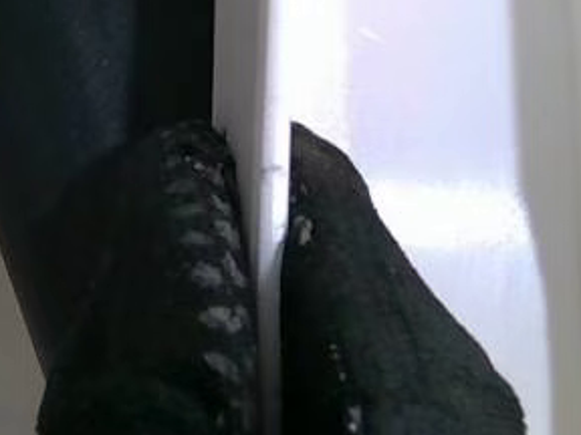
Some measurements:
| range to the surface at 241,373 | 6.3 centimetres |
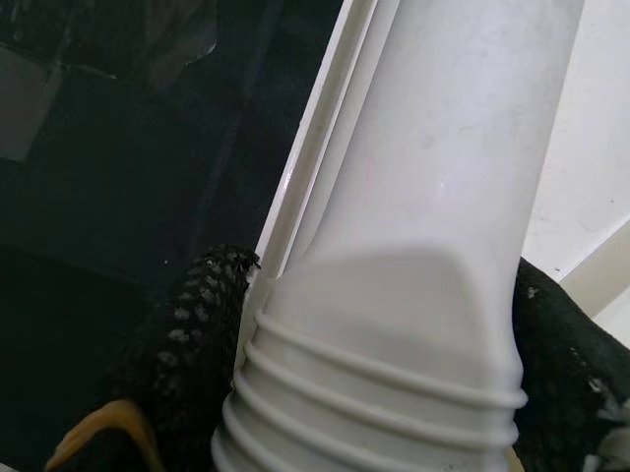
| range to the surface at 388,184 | 7.4 centimetres |
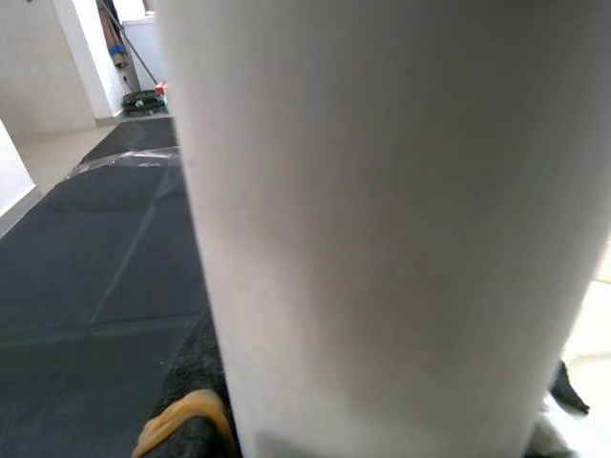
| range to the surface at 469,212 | 4.6 centimetres |
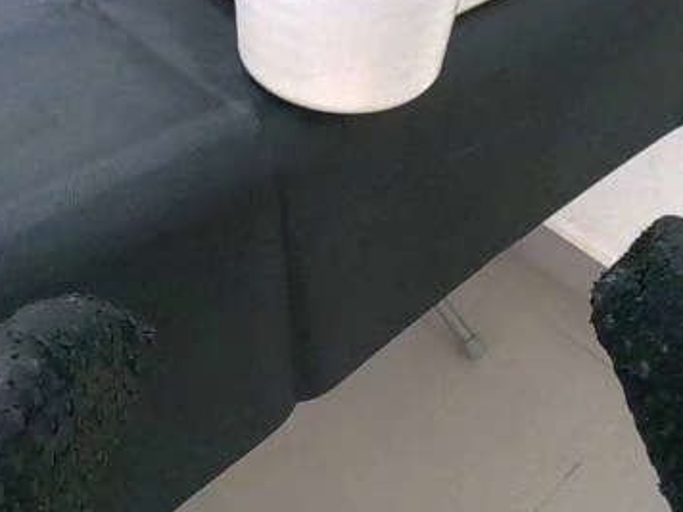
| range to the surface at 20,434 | 6.8 centimetres |
